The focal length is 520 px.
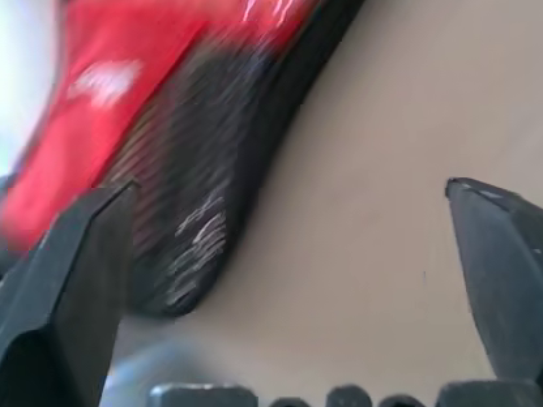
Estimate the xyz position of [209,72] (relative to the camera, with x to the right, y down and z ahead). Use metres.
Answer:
(-0.023, -0.048, 0.183)

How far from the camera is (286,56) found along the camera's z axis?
0.582 ft

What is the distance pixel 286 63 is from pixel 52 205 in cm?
10.2

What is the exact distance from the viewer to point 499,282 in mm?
96

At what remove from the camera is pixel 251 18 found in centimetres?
18.6

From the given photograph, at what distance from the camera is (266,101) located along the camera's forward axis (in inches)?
6.91

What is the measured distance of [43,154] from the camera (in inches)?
7.92

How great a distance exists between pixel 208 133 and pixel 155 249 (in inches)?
1.72

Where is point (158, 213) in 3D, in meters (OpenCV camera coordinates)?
(-0.039, 0.003, 0.177)

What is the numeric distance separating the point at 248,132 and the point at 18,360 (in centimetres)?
11.6

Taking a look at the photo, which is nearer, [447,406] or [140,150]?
[447,406]

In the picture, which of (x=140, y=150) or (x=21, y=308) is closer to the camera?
(x=21, y=308)

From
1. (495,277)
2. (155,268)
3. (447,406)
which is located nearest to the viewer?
(447,406)

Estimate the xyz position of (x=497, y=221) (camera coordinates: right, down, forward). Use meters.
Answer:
(0.042, 0.003, 0.098)

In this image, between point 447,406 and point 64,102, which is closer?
point 447,406

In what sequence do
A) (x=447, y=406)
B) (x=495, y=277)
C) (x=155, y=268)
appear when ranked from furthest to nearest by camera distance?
(x=155, y=268) > (x=495, y=277) > (x=447, y=406)

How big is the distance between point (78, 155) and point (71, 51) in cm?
5.3

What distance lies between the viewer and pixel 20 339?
7.0cm

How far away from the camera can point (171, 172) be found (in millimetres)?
179

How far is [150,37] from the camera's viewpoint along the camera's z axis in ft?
0.64

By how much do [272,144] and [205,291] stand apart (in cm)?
5.6

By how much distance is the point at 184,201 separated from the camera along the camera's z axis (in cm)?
17.5
